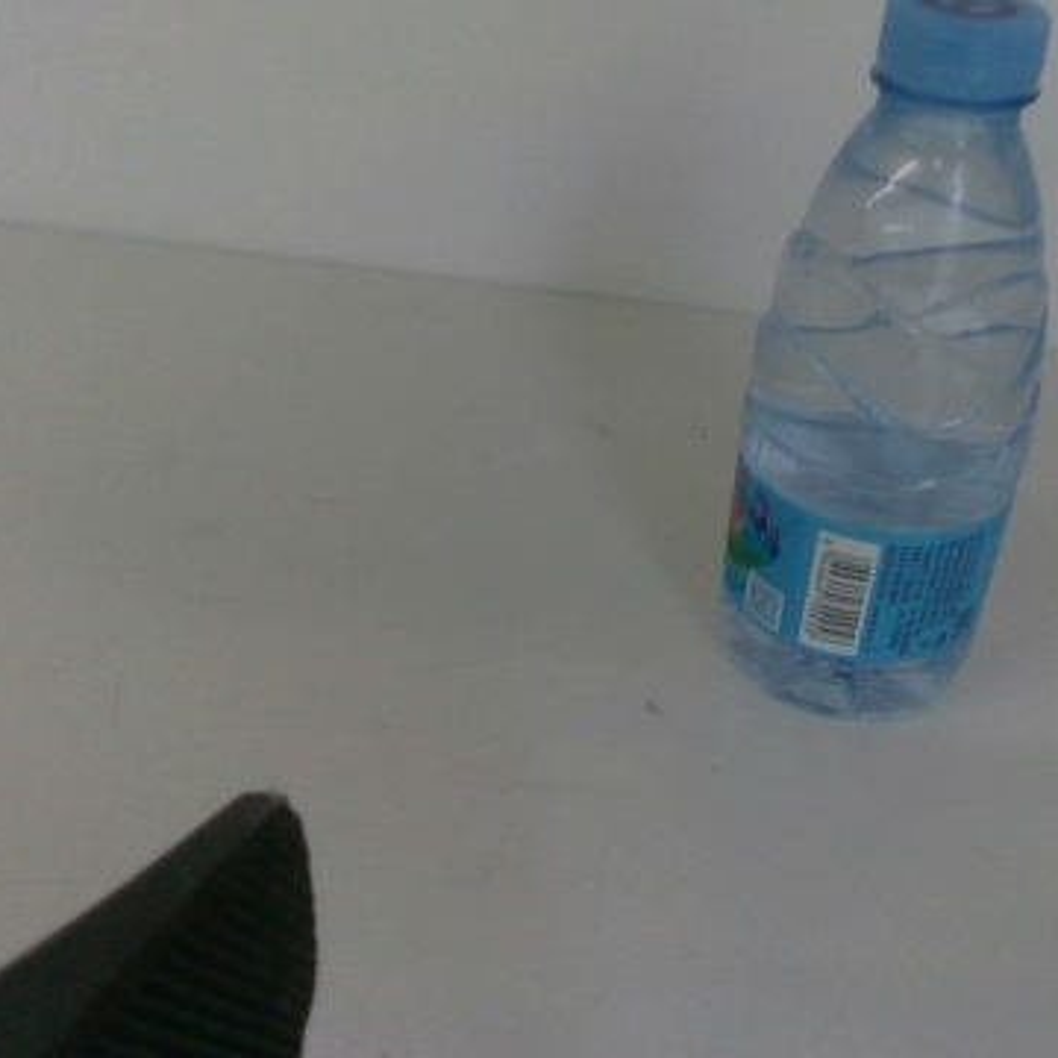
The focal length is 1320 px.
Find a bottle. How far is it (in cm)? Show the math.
Position in the image: (891, 398)
Edge pixels: (762, 326), (1039, 379)
Size in the image = √((1039 - 762)² + (379 - 326)²) = 282 px
Real size ≈ 6.2 cm
Distance = focal length · real size / size in the image = 1320 · 6.2 / 282 = 29.0 cm
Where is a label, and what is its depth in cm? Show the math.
Position in the image: (865, 592)
Edge pixels: (726, 550), (982, 593)
Size in the image = √((982 - 726)² + (593 - 550)²) = 260 px
Real size ≈ 6.3 cm
Distance = focal length · real size / size in the image = 1320 · 6.3 / 260 = 32.0 cm
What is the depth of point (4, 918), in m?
0.27
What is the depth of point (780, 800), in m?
0.32
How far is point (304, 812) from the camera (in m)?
0.30
